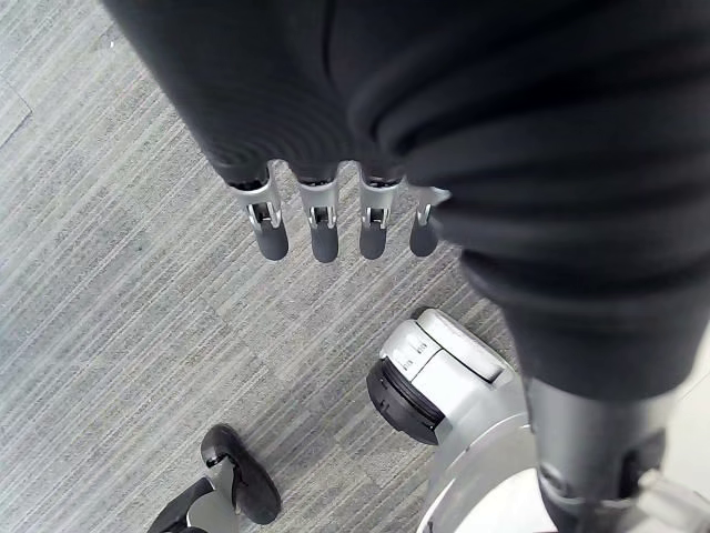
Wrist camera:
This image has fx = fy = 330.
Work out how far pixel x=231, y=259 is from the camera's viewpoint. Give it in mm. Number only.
529
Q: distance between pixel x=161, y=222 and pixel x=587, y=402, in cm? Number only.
60
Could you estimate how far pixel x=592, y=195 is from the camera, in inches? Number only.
2
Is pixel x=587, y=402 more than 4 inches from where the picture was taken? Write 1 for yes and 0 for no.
0
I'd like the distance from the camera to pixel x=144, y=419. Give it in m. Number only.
0.56
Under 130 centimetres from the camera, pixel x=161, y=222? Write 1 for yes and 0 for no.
1
